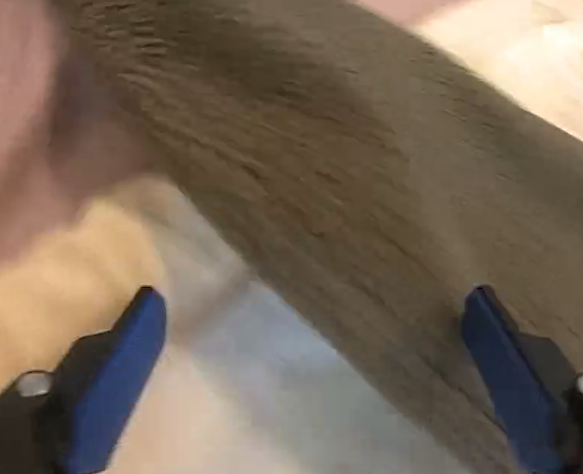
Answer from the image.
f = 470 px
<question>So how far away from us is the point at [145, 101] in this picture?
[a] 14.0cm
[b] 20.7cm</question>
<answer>a</answer>
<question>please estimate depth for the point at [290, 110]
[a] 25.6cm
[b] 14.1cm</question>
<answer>b</answer>
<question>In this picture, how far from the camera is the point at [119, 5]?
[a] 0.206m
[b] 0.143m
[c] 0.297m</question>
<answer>b</answer>
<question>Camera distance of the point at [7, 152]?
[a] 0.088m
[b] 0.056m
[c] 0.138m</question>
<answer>c</answer>
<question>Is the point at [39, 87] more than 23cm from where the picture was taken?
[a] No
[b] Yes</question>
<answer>a</answer>
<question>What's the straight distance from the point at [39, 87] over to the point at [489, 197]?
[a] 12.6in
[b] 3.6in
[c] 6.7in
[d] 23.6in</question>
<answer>c</answer>
